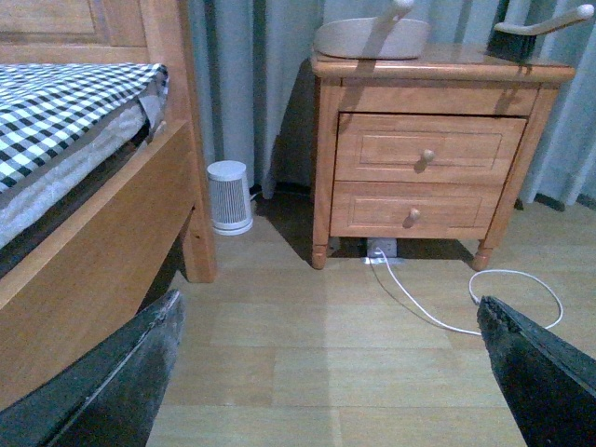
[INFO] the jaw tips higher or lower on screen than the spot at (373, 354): higher
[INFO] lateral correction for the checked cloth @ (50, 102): left
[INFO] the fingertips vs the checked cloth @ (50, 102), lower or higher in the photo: lower
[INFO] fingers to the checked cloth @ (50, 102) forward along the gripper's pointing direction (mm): 346
